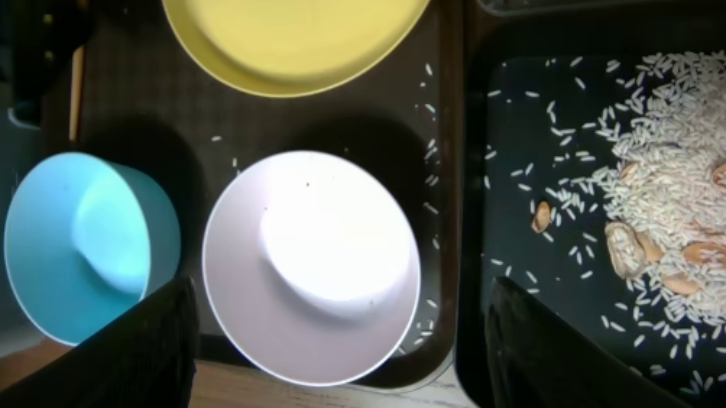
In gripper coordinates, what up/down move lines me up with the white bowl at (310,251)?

0.10 m down

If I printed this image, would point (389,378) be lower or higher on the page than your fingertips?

lower

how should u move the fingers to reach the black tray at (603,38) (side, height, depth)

0.13 m right, 0.02 m up and 0.17 m forward

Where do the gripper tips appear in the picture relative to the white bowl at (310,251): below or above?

below

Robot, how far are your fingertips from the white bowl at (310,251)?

0.19 m

